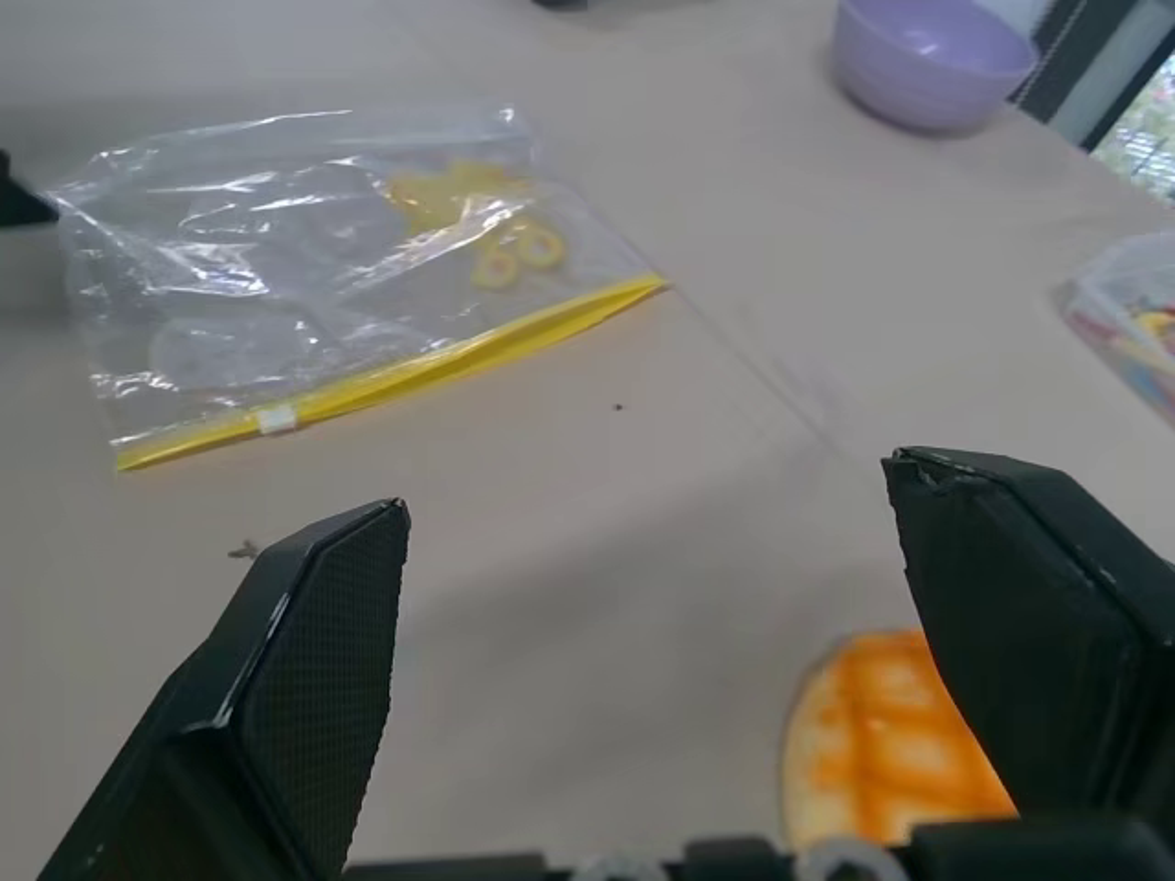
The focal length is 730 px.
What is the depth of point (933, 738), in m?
0.183
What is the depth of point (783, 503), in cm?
25.2
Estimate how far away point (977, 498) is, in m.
0.075
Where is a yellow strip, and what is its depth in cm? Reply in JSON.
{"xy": [548, 325], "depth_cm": 28.3}
